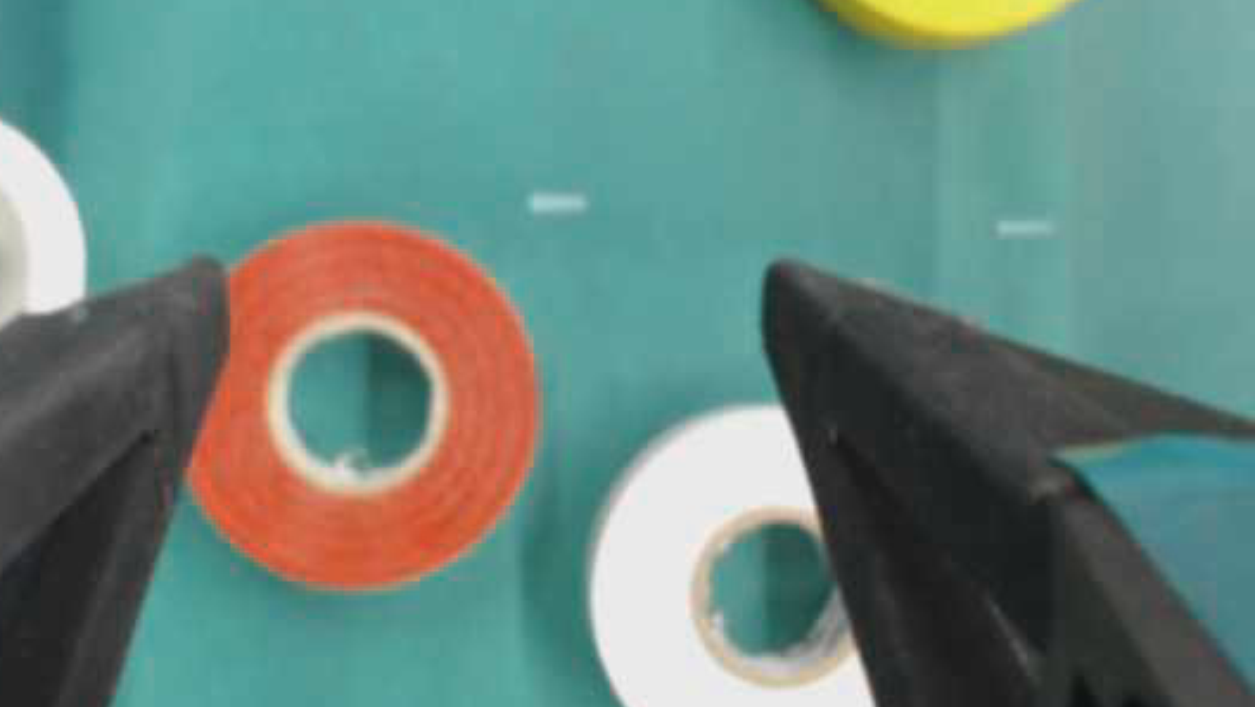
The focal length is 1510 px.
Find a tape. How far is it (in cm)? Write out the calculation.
Position in the image: (330, 525)
Opposite edges: (335, 588), (410, 230)
Apparent span = √((410 - 335)² + (588 - 230)²) = 366 px
Real span ≈ 7.5 cm
Distance from the camera = focal length · real span / apparent span = 1510 · 7.5 / 366 = 30.9 cm
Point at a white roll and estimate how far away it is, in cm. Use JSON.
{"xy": [724, 475], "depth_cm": 31.1}
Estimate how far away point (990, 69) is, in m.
0.339
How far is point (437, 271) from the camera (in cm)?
31.2
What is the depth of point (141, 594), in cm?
14.2
